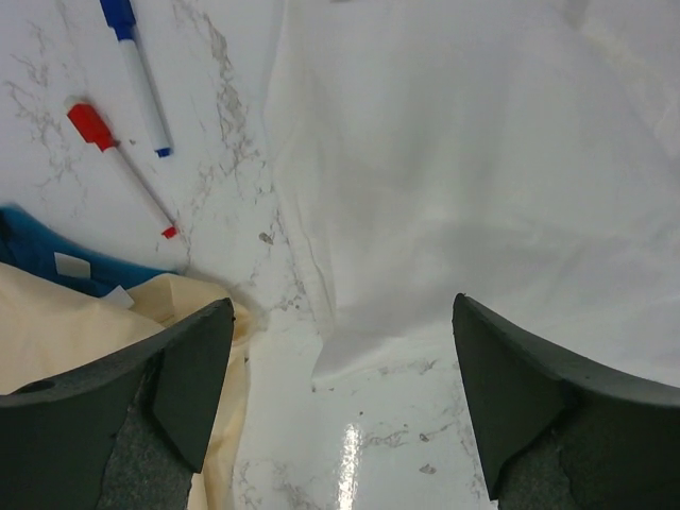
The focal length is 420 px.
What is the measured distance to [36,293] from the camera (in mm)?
275

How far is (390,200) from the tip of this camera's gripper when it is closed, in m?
0.108

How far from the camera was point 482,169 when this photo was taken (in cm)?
22.2

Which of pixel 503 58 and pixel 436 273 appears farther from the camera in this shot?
pixel 436 273

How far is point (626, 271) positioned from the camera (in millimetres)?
211

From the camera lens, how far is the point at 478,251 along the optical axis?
0.765ft

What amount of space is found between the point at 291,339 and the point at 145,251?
125mm

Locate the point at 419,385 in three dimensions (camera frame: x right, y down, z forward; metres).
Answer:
(0.047, 0.082, 0.266)

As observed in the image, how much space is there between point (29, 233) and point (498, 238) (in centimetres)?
34.5

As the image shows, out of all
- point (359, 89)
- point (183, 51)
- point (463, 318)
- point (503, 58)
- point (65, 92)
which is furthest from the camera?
point (65, 92)

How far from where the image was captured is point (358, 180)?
0.243m

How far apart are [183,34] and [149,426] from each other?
0.798 ft

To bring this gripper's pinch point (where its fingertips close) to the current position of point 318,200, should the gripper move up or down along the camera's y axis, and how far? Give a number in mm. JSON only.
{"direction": "up", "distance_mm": 53}

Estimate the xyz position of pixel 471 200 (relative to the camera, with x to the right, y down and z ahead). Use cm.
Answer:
(6.8, -3.1, 22.8)

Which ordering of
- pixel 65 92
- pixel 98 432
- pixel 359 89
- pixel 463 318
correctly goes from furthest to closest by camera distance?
pixel 65 92 > pixel 359 89 > pixel 463 318 > pixel 98 432

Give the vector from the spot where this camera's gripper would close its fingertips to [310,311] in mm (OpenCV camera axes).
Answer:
(-22, 18, 126)

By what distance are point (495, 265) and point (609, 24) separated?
4.93 inches

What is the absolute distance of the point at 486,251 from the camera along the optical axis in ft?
0.760

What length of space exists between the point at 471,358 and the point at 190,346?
8.2 cm

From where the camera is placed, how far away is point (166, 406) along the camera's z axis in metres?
0.093

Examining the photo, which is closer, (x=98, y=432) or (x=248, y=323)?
(x=98, y=432)

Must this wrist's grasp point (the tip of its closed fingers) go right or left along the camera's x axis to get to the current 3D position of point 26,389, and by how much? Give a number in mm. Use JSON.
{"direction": "left", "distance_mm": 55}

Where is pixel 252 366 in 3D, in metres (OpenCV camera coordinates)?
(-0.068, 0.079, 0.300)

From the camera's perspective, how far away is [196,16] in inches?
9.64

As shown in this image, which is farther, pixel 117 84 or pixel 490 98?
pixel 117 84

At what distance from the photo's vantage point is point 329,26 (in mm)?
225

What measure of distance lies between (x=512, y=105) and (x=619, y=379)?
0.555ft
